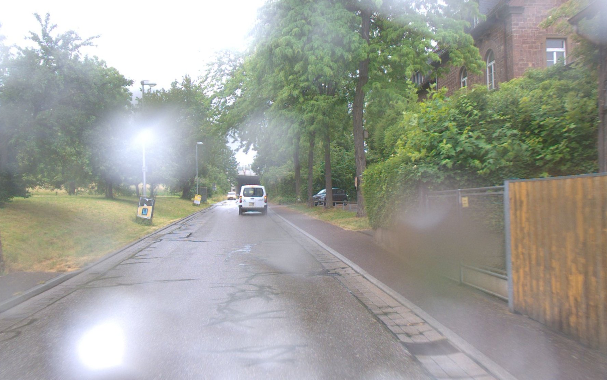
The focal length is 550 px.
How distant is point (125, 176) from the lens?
32.4m

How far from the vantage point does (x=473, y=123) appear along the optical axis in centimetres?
1084

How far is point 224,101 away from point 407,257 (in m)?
37.5

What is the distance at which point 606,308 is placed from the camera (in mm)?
5018

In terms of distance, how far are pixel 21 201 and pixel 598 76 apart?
19.7 meters

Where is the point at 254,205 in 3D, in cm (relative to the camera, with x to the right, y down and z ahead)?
(-299, 88, 3362)

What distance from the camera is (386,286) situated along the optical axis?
8.85 meters

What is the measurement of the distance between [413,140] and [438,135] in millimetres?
784

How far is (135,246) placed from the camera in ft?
53.7

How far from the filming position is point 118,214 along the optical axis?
81.3ft

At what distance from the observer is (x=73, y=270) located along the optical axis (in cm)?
1141

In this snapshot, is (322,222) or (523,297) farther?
(322,222)

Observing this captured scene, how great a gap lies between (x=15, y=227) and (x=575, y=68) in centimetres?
1444

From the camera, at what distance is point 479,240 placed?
10.5m

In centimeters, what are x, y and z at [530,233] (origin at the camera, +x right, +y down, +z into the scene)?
(262, 47, 636)

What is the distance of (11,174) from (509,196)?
15240mm

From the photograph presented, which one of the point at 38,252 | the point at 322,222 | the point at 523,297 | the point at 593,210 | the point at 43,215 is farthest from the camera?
the point at 322,222

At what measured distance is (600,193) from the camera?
5058 millimetres

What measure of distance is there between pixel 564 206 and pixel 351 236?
11095 mm

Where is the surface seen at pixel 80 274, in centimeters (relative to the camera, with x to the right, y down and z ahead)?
(-452, 162, 1111)

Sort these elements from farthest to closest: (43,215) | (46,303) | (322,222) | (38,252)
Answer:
(322,222)
(43,215)
(38,252)
(46,303)

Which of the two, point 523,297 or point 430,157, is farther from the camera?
point 430,157

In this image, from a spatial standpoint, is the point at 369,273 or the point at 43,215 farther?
the point at 43,215
